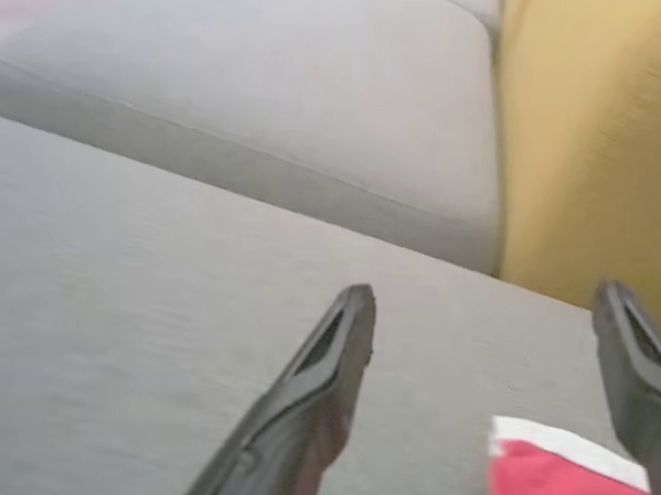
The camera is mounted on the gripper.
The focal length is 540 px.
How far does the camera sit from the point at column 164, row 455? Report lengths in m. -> 0.247m
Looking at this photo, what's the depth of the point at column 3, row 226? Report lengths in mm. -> 340mm
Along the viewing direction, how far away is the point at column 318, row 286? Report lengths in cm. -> 35.9cm
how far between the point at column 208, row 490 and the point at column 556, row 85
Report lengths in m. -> 0.707m
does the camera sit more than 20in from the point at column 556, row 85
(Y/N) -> Y
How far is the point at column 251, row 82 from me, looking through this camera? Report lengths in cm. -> 64.0cm
